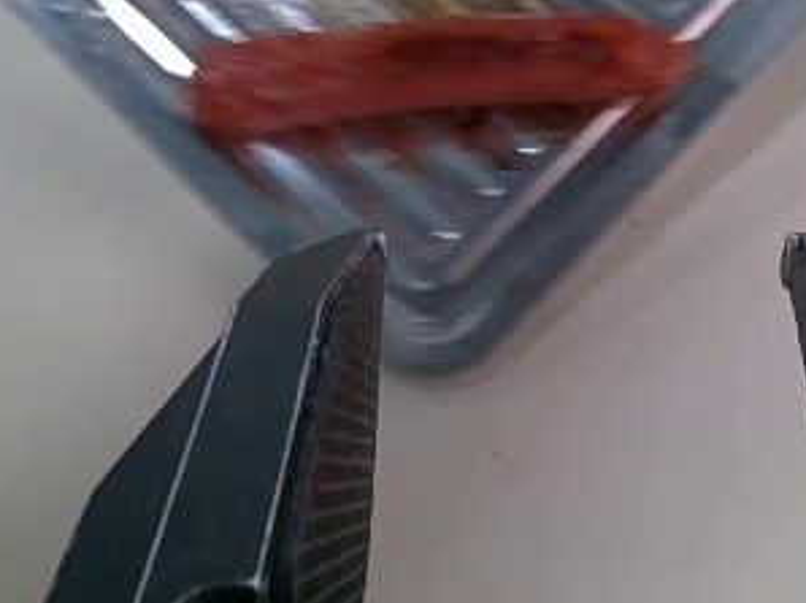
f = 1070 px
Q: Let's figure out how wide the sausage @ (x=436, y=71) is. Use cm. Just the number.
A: 2.0
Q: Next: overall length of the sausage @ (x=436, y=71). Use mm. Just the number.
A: 110
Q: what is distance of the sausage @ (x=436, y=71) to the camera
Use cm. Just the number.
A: 22.9
